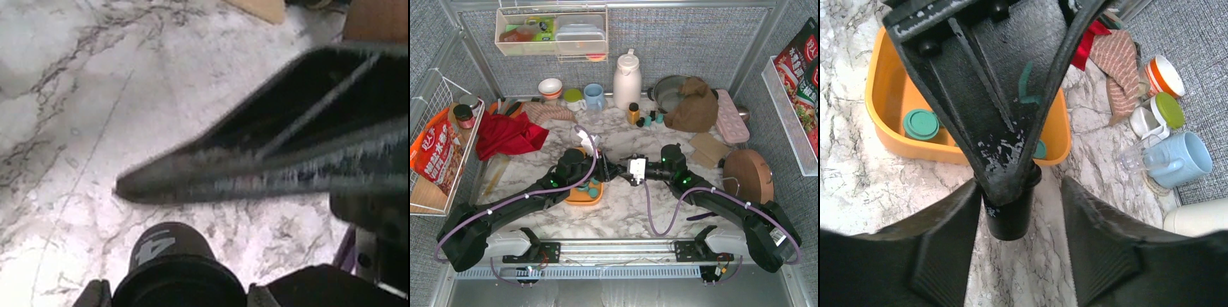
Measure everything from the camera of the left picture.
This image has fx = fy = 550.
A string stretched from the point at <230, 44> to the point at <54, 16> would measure 16 cm.
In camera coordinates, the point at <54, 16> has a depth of 38 cm.
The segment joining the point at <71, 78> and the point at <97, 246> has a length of 11 cm.
